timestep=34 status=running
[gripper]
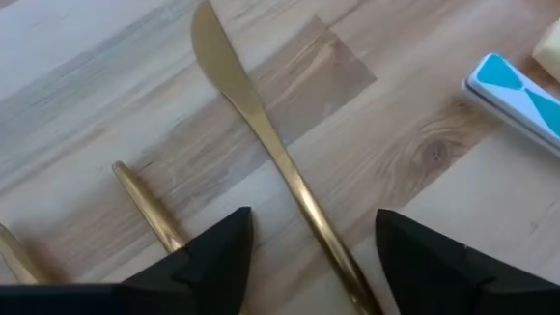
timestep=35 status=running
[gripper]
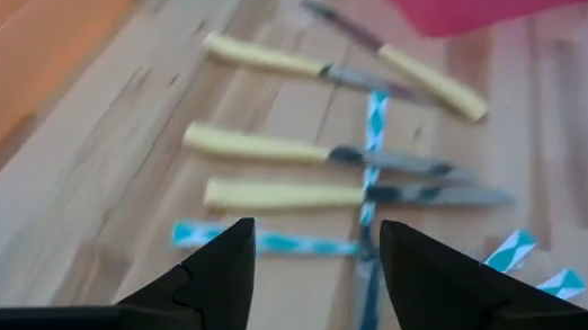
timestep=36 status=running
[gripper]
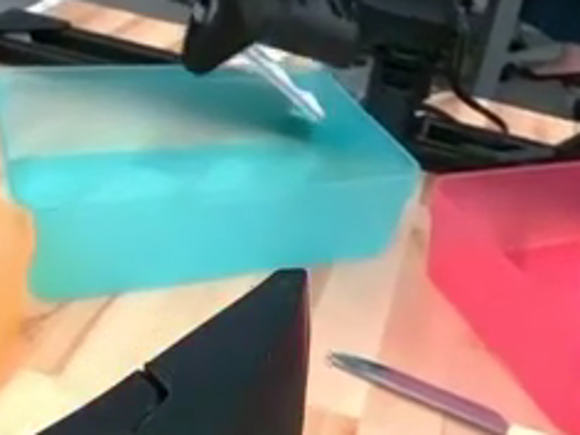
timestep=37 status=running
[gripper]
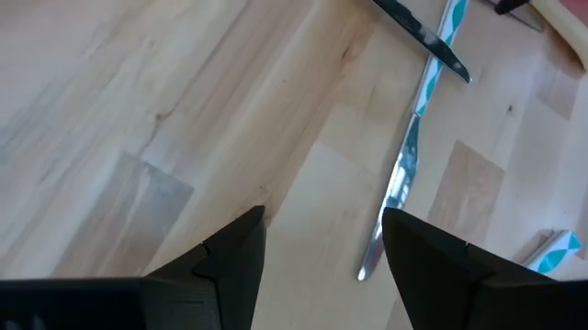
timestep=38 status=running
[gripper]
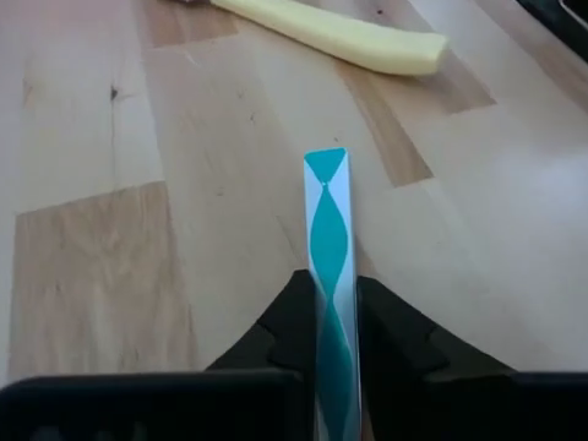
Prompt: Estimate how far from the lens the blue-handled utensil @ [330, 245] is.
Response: Roughly 8.2 cm.

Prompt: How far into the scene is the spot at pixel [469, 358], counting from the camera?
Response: Roughly 6.2 cm.

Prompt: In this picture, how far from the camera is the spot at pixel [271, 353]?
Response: Roughly 6.4 cm.

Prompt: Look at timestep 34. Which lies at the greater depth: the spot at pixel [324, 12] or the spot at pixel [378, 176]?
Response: The spot at pixel [324, 12].

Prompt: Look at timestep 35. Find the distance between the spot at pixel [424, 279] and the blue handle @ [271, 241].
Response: Roughly 16.4 cm.

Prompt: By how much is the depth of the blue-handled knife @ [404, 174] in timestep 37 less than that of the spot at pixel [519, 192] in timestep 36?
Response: 36.5 cm.

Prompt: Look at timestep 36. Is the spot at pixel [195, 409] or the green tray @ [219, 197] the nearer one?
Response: The spot at pixel [195, 409].

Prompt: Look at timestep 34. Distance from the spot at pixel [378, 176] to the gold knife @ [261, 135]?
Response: Roughly 4.6 cm.

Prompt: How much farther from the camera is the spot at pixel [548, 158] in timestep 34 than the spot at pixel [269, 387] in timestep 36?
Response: 3.0 cm.

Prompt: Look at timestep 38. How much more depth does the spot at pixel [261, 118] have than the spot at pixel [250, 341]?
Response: Roughly 5.1 cm.

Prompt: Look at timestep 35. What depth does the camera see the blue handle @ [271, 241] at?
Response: Roughly 23.5 cm.

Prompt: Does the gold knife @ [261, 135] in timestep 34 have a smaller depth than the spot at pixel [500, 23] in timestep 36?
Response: Yes.

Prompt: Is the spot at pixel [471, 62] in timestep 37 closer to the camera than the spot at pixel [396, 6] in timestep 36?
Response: Yes.

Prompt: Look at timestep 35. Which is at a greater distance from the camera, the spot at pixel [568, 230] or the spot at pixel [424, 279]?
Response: The spot at pixel [568, 230].

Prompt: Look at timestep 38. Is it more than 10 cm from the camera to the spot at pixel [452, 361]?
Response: No.

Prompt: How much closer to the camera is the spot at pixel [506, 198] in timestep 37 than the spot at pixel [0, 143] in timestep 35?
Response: 7.1 cm.

